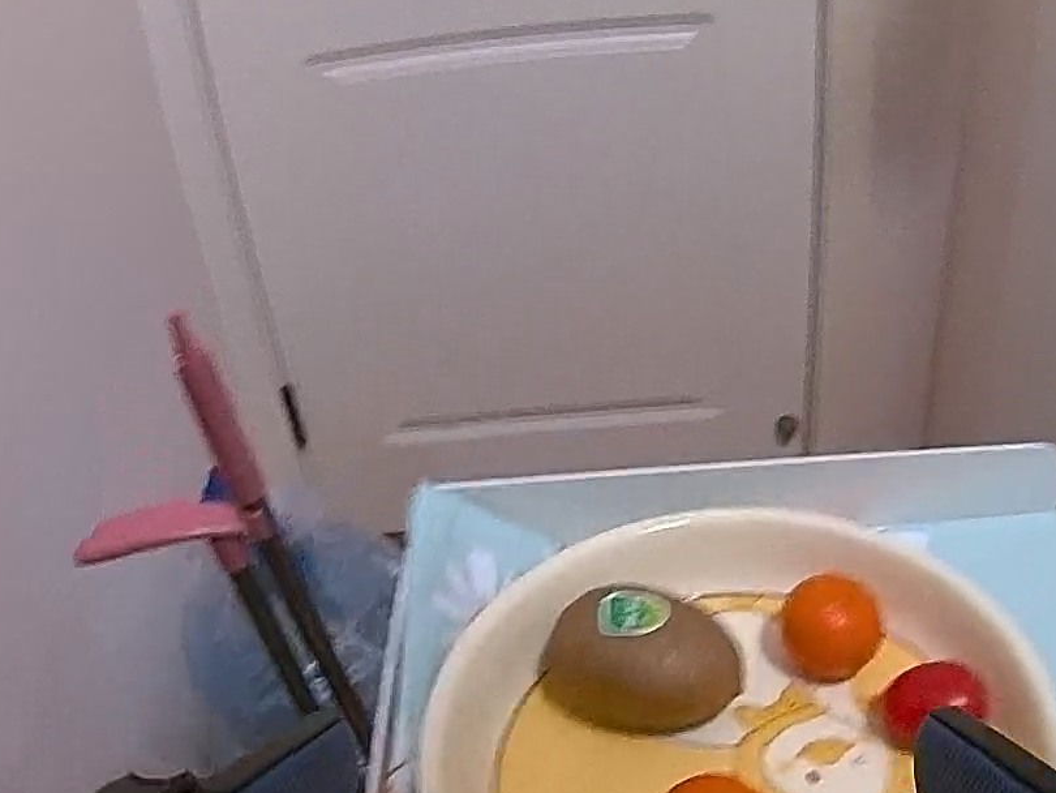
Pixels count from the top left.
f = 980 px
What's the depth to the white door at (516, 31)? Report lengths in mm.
approx. 1062 mm

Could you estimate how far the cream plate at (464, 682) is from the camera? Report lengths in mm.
approx. 315 mm

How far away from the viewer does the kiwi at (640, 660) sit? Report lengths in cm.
approx. 31 cm

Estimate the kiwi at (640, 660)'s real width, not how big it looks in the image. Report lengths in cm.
approx. 7 cm

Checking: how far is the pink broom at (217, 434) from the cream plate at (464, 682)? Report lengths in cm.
approx. 24 cm

